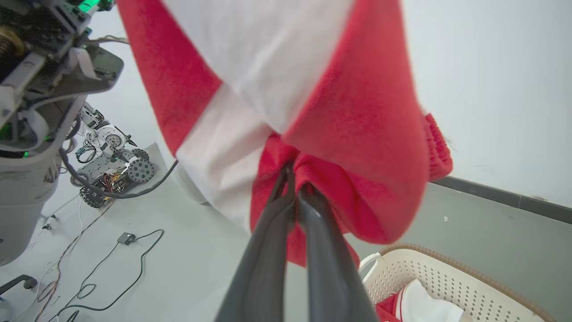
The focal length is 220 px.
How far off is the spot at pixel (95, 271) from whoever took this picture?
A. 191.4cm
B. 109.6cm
B

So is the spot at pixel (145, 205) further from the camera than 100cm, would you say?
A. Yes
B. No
A

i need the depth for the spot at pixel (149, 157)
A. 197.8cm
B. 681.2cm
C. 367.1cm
A

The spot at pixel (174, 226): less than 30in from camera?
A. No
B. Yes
A

